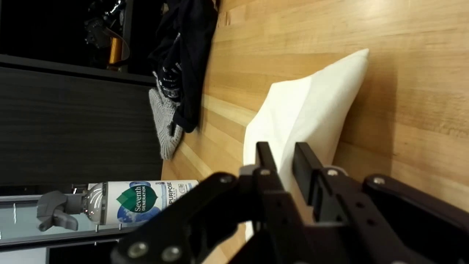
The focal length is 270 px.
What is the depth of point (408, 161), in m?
0.190
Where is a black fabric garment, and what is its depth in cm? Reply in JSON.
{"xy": [178, 58], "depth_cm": 58.1}
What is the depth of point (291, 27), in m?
0.313
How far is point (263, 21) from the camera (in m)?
0.367
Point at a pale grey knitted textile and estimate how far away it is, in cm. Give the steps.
Pixel: (163, 105)
Endpoints: (161, 93), (173, 152)
Size in the image = √((173 - 161)² + (152 - 93)²) = 60 px
True size ≈ 15.4 cm
Depth = focal length · true size / size in the image = 270 · 15.4 / 60 = 69.3 cm
